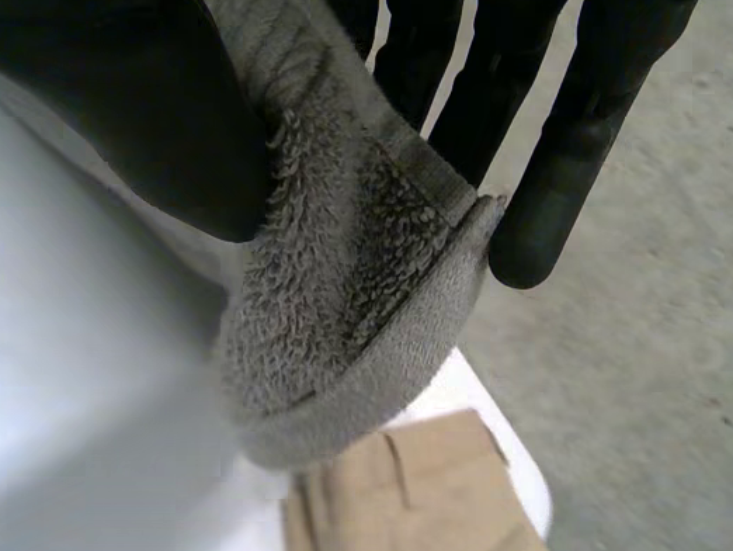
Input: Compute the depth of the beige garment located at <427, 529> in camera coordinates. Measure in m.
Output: Approximately 0.361 m.
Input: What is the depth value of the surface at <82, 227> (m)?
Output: Approximately 0.370 m.
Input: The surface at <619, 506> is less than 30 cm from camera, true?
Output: Nope.
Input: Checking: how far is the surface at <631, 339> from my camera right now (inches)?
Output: Approximately 24.1 in.
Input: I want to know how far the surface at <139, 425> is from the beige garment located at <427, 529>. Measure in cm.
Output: Approximately 19.4 cm.
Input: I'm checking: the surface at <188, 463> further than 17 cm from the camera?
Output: Yep.
